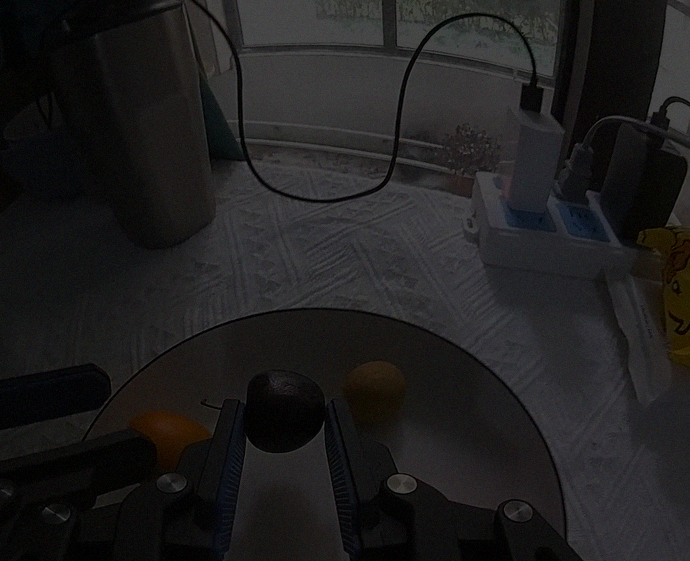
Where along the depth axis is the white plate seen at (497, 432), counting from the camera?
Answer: From the lens, the white plate seen at (497, 432) is about 13.2 cm away.
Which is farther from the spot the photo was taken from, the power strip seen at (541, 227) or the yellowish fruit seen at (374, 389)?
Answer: Between the yellowish fruit seen at (374, 389) and the power strip seen at (541, 227), the one that lies farther from the camera is the power strip.
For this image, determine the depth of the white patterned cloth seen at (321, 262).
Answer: The camera sees the white patterned cloth seen at (321, 262) at a depth of 22.7 cm.
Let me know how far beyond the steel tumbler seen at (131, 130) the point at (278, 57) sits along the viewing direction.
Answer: The front-to-back separation from the steel tumbler seen at (131, 130) back to the point at (278, 57) is 141.4 cm.
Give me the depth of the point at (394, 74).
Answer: The point at (394, 74) is at a depth of 151.0 cm.
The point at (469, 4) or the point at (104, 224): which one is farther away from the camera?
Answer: From the camera's viewpoint, the farther of the point at (469, 4) and the point at (104, 224) is the point at (469, 4).
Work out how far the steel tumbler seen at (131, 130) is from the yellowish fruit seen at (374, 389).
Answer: Measured point to point, the steel tumbler seen at (131, 130) and the yellowish fruit seen at (374, 389) are 17.8 cm apart.
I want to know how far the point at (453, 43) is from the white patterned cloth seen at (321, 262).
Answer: A straight line from the point at (453, 43) to the white patterned cloth seen at (321, 262) would be 168.3 cm long.
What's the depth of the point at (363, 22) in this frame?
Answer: The point at (363, 22) sits 146.1 cm from the camera.
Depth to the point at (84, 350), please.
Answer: The camera sees the point at (84, 350) at a depth of 17.8 cm.
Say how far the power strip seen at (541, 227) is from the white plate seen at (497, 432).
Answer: From the power strip seen at (541, 227) to the white plate seen at (497, 432) it is 13.2 cm.
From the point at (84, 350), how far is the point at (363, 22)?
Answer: Measured point to point, the point at (84, 350) and the point at (363, 22) are 176.9 cm apart.
